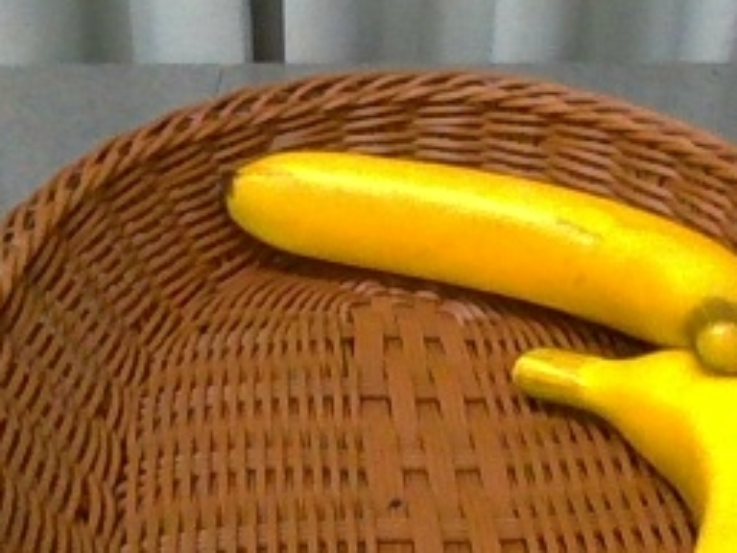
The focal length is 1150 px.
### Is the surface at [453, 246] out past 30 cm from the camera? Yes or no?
yes

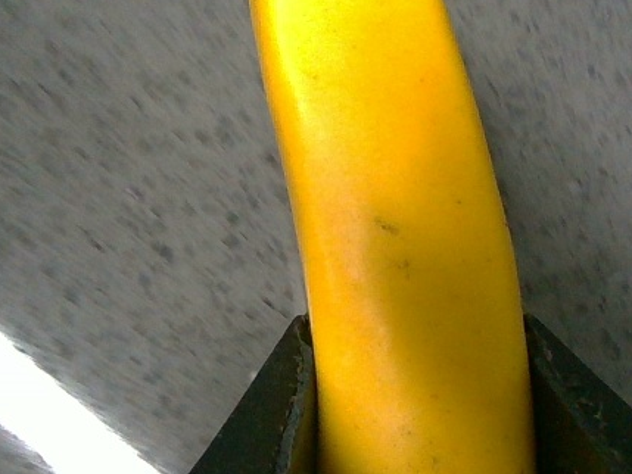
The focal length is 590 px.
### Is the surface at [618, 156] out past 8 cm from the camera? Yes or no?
yes

